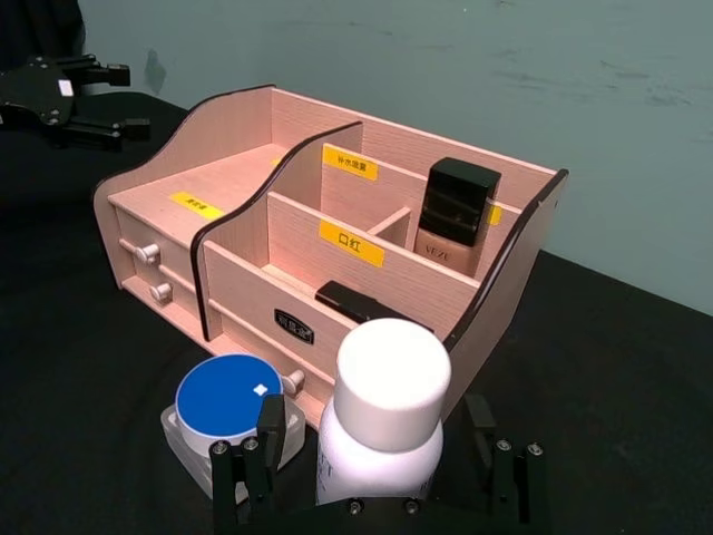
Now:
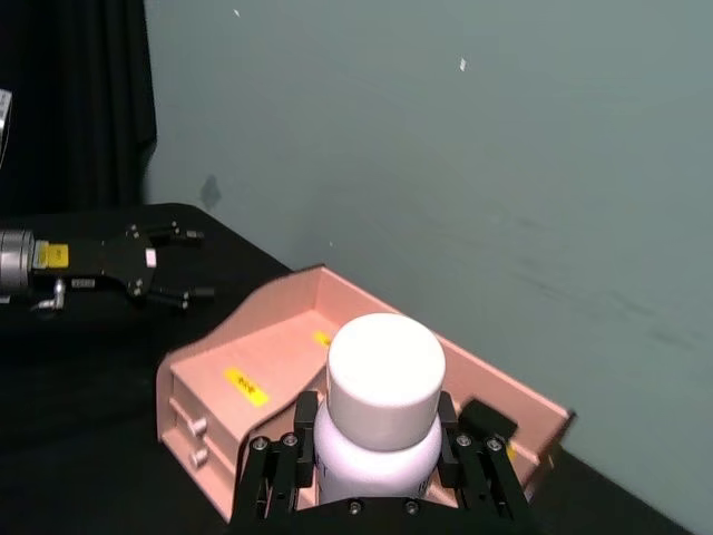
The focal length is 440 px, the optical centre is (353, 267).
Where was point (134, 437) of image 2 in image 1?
[92, 288]
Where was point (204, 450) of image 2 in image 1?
[165, 283]
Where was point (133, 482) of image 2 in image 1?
[95, 324]
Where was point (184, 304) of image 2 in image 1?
[115, 134]
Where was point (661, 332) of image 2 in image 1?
[658, 97]
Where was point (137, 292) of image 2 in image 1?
[54, 121]
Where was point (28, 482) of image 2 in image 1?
out of view
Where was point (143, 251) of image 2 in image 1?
[55, 81]
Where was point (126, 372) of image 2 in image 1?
[78, 236]
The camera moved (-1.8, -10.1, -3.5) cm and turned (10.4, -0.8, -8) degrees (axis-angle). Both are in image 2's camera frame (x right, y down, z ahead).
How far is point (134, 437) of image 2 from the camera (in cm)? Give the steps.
In image 1: (92, 288)
Lens distortion: small
With the camera's turn undone = (92, 288) rotated by (-10.4, 0.8, 8) degrees = (90, 332)
Shift in y = 332 - 437 = -105 px
Pixels from centre = 332 - 267 = 65 px
Depth = (focal length * move down - pixels from centre * move ahead) / shift = (440 * (-10.1) - 65 * (-3.5)) / (-105) = (-4444 - (-227.5)) / (-105) = -4216.5 / (-105) = 40.2 cm
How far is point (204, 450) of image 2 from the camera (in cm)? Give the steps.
In image 1: (165, 283)
Lens distortion: small
With the camera's turn undone = (165, 283) rotated by (-10.4, 0.8, 8) degrees = (163, 337)
Shift in y = 337 - 450 = -113 px
Pixels from centre = 337 - 267 = 70 px
Depth = (focal length * move down - pixels from centre * move ahead) / shift = (440 * (-10.1) - 70 * (-3.5)) / (-113) = (-4444 - (-245)) / (-113) = -4199 / (-113) = 37.2 cm
